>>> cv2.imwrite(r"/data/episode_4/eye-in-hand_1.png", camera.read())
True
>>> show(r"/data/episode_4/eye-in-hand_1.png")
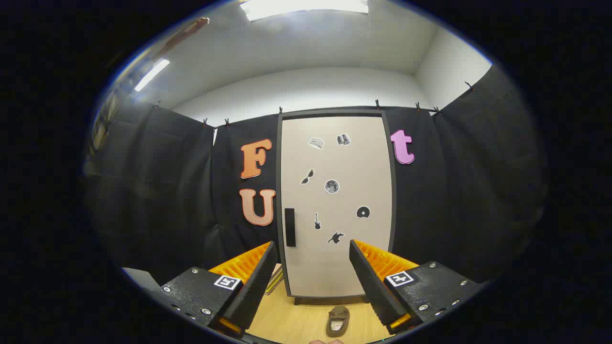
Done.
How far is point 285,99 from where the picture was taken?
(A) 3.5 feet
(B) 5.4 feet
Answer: (B)
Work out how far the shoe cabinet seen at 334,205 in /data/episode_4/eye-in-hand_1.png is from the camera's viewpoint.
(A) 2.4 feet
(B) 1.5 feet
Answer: (B)
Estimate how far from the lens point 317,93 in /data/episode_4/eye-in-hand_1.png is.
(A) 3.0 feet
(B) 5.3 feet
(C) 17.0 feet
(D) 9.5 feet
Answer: (B)
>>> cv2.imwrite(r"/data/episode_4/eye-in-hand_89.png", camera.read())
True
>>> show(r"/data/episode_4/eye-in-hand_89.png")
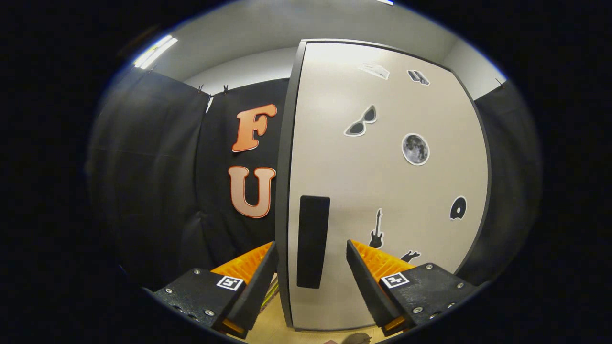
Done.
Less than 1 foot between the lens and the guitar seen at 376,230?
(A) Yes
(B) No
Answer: (A)
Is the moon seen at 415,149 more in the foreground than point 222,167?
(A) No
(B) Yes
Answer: (B)
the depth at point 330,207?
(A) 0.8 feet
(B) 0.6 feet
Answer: (B)
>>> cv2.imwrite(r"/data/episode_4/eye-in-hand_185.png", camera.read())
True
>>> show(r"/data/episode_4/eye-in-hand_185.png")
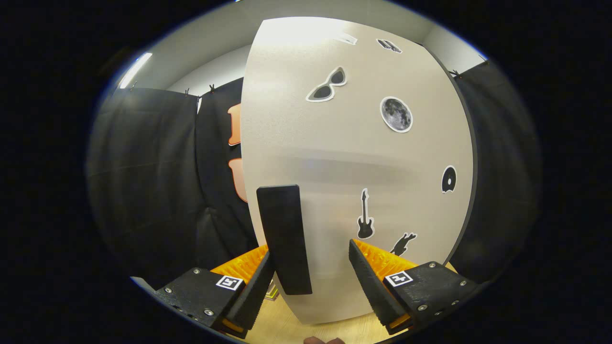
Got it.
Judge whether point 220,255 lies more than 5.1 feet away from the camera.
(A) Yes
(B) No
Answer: (B)
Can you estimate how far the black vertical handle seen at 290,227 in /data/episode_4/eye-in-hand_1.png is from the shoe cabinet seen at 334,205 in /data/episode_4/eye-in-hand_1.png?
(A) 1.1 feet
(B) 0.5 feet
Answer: (B)
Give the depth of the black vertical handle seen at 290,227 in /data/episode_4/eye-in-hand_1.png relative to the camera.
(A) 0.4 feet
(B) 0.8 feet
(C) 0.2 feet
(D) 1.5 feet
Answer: (D)
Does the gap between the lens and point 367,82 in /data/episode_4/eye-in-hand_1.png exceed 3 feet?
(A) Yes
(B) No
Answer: (A)
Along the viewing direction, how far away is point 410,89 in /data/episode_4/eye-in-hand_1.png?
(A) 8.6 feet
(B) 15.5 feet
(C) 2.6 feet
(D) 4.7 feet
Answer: (D)
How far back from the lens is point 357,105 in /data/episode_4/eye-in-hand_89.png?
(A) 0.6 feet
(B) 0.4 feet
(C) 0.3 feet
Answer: (A)
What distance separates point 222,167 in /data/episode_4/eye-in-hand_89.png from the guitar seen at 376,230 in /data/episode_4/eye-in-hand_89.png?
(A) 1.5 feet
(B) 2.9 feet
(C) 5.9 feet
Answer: (B)
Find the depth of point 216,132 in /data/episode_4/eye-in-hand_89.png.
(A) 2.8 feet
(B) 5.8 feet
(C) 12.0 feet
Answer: (A)
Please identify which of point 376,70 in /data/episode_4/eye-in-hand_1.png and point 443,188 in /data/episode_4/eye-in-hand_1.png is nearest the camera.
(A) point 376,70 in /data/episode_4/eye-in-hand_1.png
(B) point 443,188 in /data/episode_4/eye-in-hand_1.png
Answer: (B)
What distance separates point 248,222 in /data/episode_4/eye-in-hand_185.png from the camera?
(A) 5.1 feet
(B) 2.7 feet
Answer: (B)
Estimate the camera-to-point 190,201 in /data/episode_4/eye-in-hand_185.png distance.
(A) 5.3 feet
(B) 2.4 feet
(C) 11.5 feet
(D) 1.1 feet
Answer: (B)
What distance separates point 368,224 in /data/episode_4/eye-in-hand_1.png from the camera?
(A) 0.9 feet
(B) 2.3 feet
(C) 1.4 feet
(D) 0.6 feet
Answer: (C)
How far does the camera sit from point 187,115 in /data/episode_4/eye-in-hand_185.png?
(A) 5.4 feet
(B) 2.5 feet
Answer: (B)
